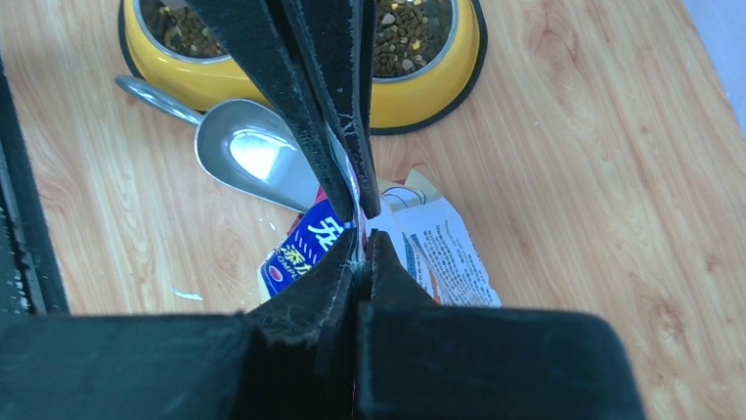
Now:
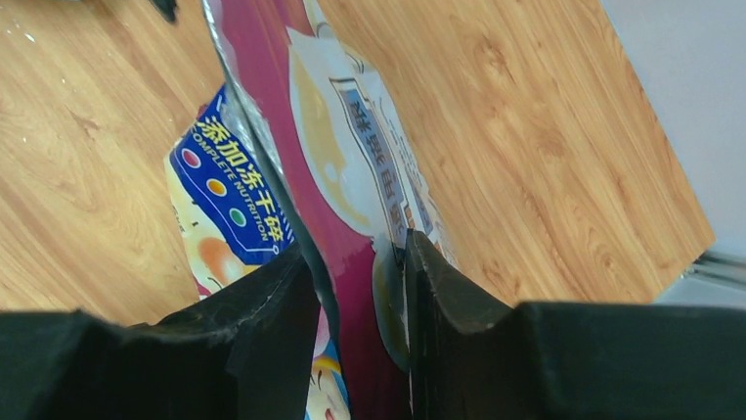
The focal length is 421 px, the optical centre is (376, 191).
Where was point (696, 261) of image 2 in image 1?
out of view
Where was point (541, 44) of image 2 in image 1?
[730, 321]
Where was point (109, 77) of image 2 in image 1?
hidden
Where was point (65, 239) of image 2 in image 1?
hidden
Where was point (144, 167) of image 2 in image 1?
hidden
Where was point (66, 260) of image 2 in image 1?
hidden
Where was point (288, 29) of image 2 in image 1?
moved
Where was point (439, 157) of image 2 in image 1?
hidden
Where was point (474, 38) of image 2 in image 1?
[652, 300]
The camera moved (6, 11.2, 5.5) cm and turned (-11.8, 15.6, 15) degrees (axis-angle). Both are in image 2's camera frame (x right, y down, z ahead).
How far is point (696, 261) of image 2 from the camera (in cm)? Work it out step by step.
Same point in image 1: out of view, so can't triangulate
Estimated depth ≈ 55.2 cm
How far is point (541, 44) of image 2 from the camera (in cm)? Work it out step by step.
Same point in image 1: (730, 321)
Lens distortion: small
Corrected for the turn = (730, 321) rotated by (11.8, -15.6, -15) degrees = (570, 153)
Disparity in y = 153 − 44 = 109 px
Pixels from centre = 153 − 191 = -38 px
Depth = (focal length × move down − pixels from centre × move ahead) ÷ disparity = (421 × 11.2 − (-38) × 5.5) ÷ 109 = (4715.2 − (-209)) ÷ 109 = 4924.2 ÷ 109 = 45.2 cm
